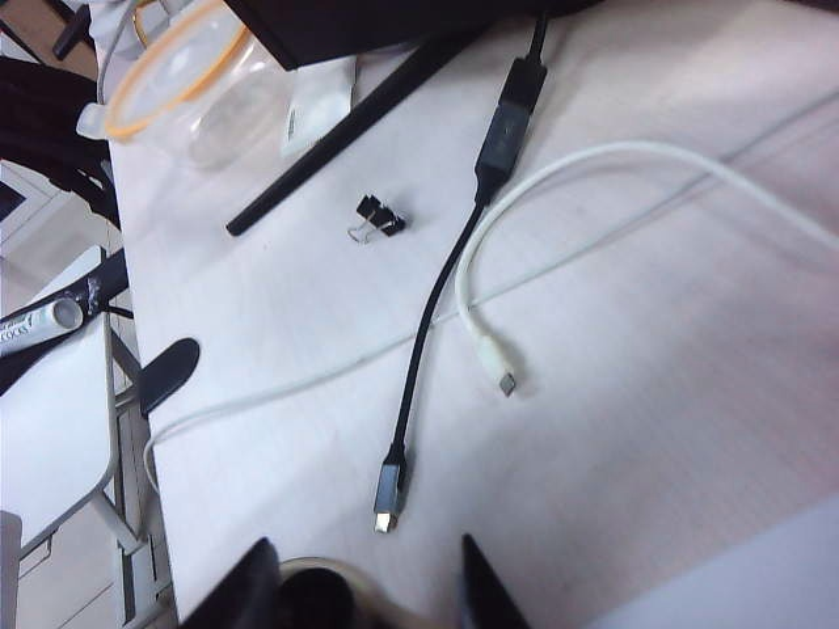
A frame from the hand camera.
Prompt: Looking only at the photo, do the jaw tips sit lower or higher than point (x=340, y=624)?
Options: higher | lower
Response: higher

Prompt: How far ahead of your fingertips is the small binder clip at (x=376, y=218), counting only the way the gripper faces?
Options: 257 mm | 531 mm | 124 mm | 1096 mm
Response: 257 mm

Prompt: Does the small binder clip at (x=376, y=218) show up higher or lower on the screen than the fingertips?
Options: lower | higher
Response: higher

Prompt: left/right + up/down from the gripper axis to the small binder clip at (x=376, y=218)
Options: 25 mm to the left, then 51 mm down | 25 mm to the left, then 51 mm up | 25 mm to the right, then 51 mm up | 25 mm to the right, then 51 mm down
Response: 25 mm to the left, then 51 mm down

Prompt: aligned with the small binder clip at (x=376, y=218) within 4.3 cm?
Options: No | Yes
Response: No

